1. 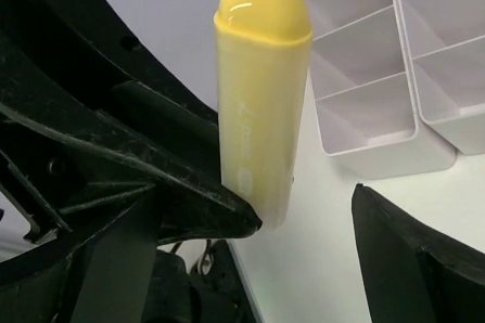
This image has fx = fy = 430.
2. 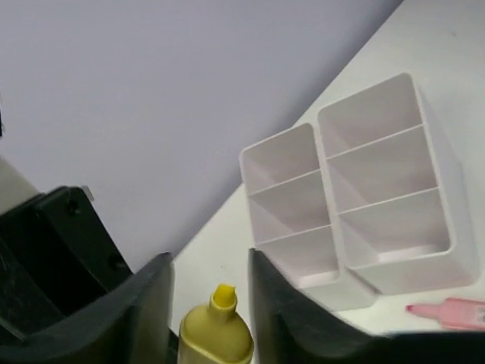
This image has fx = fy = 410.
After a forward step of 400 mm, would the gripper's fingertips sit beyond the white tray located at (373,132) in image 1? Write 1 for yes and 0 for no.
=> 1
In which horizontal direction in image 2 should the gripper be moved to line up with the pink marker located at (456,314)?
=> right
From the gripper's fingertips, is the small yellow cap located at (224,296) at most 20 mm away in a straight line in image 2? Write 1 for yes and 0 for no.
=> 0
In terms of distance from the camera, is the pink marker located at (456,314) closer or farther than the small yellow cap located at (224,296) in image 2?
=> farther
